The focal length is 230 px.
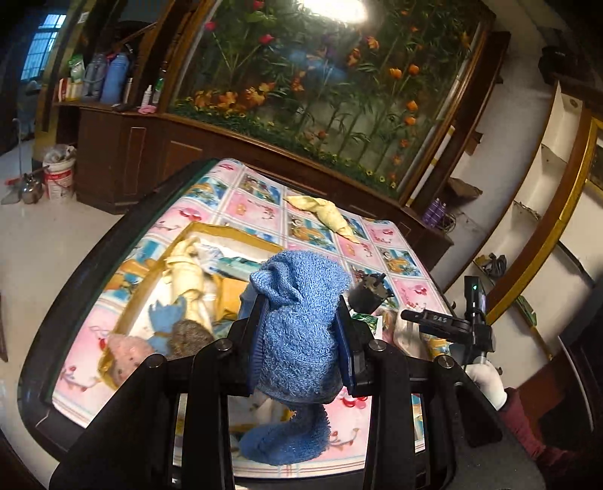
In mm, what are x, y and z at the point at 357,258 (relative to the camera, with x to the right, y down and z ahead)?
(150, 29, 580)

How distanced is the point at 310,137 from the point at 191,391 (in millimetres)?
1499

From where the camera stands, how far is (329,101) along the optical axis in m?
1.222

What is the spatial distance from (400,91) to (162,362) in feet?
5.583

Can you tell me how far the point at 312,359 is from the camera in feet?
0.284

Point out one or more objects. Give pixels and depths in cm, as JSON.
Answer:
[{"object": "blue towel", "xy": [301, 332], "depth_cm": 9.5}, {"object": "yellow cloth", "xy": [326, 213], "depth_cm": 63.5}, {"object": "yellow-rimmed cardboard box", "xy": [233, 236], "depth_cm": 37.6}, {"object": "flower mural", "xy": [320, 94], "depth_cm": 119.1}, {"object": "cream cloth", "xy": [188, 271], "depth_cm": 25.6}]

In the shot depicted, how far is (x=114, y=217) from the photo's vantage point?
1215 millimetres

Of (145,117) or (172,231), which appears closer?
(172,231)

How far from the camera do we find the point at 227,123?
120.8 cm

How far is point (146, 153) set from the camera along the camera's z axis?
117.0 centimetres

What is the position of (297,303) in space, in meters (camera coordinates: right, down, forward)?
(-0.001, 0.026, 0.106)

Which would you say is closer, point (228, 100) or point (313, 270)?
point (313, 270)

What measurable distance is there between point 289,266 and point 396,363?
0.070 m

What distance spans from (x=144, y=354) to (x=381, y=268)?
1.849ft

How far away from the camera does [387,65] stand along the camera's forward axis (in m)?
1.063

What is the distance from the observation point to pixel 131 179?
1207mm

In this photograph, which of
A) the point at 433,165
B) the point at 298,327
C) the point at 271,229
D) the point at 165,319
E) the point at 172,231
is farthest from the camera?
the point at 433,165

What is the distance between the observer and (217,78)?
41.78 inches
